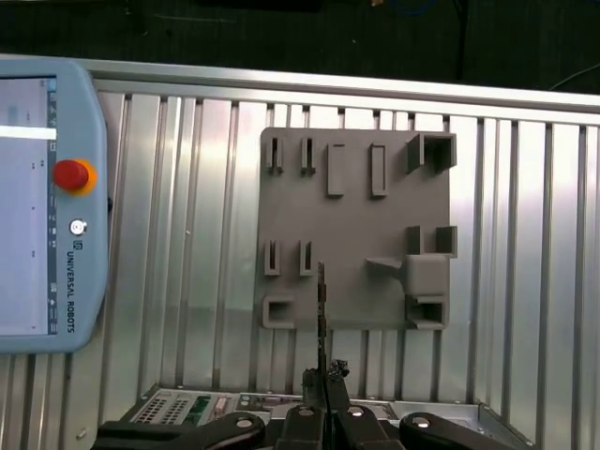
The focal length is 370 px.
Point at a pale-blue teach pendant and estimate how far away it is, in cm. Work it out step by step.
Location: (47, 206)
Opposite edges: (54, 59), (54, 352)
Apparent span = 352 - 59 = 293 px
True span ≈ 29.2 cm
Depth = focal length × true span / apparent span = 370 × 29.2 / 293 = 36.9 cm
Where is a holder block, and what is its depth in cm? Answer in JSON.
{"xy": [356, 216], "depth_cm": 40.2}
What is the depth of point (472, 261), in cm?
40.9
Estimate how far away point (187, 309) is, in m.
0.40
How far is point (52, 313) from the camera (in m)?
0.36
